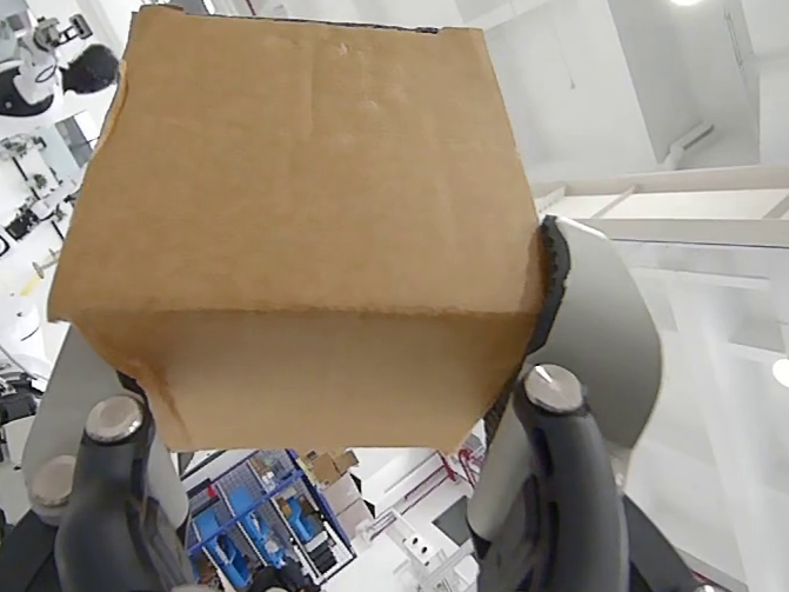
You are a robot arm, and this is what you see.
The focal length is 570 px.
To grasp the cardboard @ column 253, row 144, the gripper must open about 78 mm.
